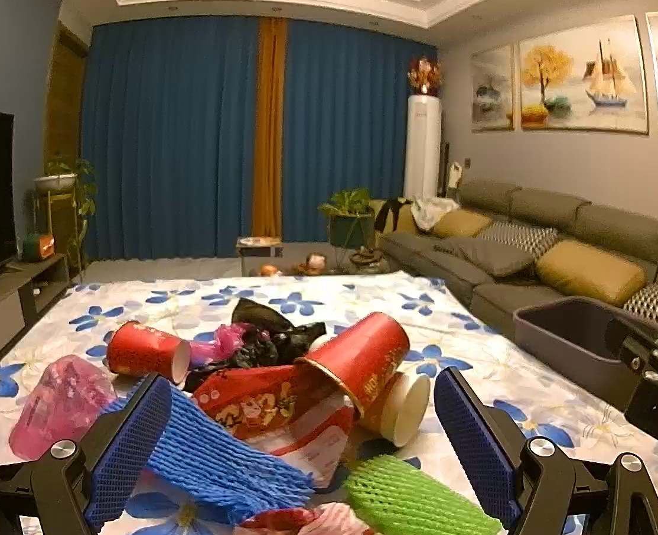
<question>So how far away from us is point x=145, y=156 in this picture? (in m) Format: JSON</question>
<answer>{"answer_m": 2.937}</answer>
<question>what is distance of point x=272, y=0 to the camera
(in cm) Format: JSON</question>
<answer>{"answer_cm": 253.7}</answer>
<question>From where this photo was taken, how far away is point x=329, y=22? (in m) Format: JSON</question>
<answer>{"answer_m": 3.055}</answer>
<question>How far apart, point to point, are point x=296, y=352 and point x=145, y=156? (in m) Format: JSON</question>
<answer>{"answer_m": 3.260}</answer>
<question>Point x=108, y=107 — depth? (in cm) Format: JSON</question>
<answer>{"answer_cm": 270.3}</answer>
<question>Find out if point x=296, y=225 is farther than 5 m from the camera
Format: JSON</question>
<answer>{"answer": false}</answer>
